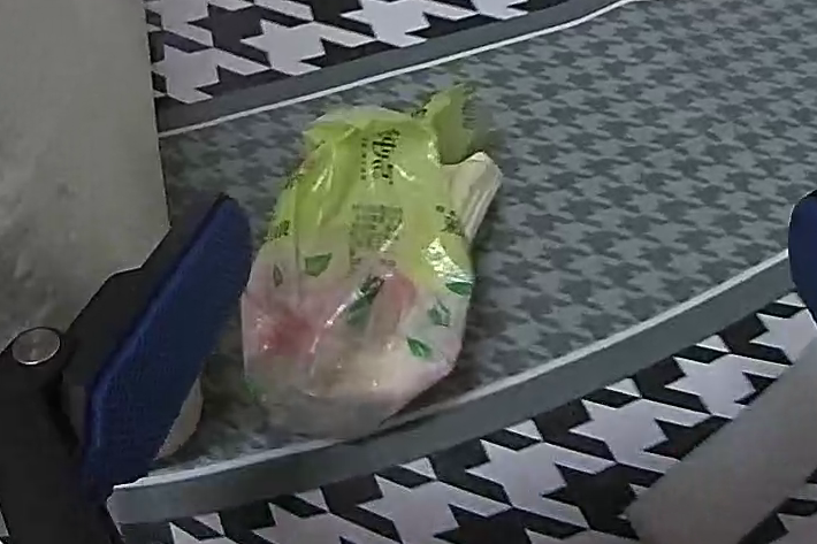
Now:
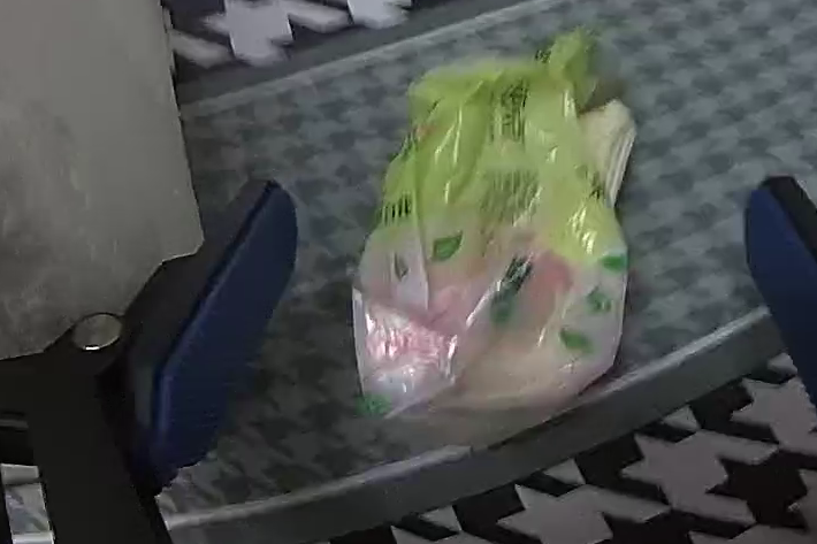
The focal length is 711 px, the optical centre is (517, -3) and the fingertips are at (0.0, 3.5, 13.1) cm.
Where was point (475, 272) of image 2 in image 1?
[340, 286]
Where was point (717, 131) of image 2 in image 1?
[585, 180]
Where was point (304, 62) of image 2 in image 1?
[227, 107]
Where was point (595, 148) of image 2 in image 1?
[456, 190]
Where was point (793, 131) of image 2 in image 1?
[657, 182]
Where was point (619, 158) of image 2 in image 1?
[480, 200]
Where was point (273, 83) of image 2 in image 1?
[199, 125]
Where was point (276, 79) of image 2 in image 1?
[202, 122]
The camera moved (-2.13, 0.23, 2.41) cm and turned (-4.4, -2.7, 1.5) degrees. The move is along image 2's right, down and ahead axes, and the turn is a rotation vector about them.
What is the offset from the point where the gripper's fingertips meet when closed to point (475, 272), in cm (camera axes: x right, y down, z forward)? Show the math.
Same point in image 1: (340, 286)
Lens distortion: too large to triangulate
Depth by eye ≈ 11.2 cm
Right of the camera ≈ -0.7 cm
Down from the camera ≈ 4.6 cm
Offset = (right, down, depth) − fingertips = (-0.7, 4.6, 11.2) − (0.0, 3.5, 13.1) = (-0.7, 1.1, -1.9) cm
Between the fingers? yes
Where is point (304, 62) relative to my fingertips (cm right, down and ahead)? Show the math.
Same point in image 1: (227, 107)
Lens distortion: too large to triangulate
Depth by eye ≈ 18.6 cm
Right of the camera ≈ -5.8 cm
Down from the camera ≈ 1.8 cm
Offset = (right, down, depth) − fingertips = (-5.8, 1.8, 18.6) − (0.0, 3.5, 13.1) = (-5.8, -1.7, 5.5) cm
Between the fingers? no
